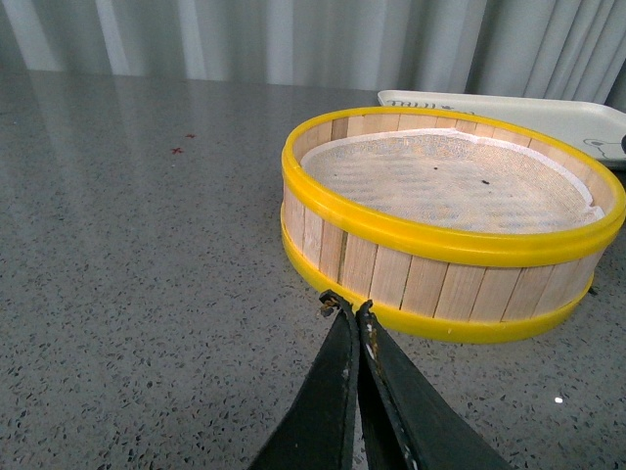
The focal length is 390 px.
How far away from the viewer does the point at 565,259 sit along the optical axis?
187mm

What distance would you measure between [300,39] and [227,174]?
0.410 meters

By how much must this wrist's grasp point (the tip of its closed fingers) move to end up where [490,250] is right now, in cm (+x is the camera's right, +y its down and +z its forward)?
(7.1, -1.4, 7.6)

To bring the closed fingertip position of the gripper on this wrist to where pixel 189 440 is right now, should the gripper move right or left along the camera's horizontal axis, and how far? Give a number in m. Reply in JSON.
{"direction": "left", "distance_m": 0.061}

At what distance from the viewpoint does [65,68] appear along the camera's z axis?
70.3cm

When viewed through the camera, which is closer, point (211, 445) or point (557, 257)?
point (211, 445)

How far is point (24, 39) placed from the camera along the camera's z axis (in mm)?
668

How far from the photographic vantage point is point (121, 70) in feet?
2.245

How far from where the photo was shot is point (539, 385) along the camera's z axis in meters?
0.189

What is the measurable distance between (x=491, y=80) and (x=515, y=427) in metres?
0.678

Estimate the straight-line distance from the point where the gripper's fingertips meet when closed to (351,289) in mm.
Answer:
116

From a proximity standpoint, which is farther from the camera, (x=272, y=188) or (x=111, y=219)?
(x=272, y=188)

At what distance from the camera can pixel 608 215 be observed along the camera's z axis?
0.201m

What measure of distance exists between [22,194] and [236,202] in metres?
0.177

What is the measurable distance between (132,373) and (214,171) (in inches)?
9.12

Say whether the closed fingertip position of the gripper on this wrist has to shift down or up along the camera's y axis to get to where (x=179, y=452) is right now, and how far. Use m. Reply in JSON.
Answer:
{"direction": "down", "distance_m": 0.066}

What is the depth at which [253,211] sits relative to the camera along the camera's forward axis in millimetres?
315

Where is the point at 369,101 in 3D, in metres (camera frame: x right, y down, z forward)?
(0.093, -0.229, 0.641)

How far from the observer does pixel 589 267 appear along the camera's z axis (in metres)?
0.207

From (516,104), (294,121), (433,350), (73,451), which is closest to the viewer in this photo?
(73,451)

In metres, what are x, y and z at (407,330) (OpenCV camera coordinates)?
(0.051, 0.049, 0.212)

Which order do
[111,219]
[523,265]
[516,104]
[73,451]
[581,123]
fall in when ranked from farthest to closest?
1. [516,104]
2. [581,123]
3. [111,219]
4. [523,265]
5. [73,451]

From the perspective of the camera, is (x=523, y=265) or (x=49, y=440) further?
(x=523, y=265)

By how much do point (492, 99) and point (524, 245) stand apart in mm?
579

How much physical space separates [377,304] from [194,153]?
28.4 centimetres

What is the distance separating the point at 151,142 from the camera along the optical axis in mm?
432

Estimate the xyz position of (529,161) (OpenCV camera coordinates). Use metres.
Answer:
(0.178, -0.065, 0.318)
